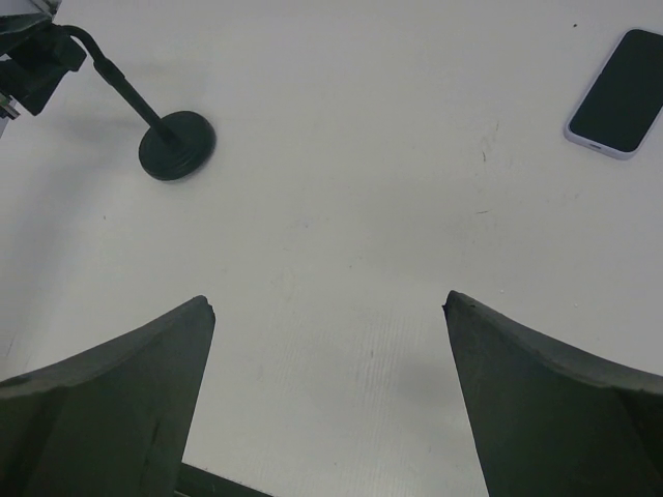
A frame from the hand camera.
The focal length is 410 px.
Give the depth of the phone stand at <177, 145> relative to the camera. 55.5cm
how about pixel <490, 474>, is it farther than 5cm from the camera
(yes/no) yes
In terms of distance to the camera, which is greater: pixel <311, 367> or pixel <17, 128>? pixel <17, 128>
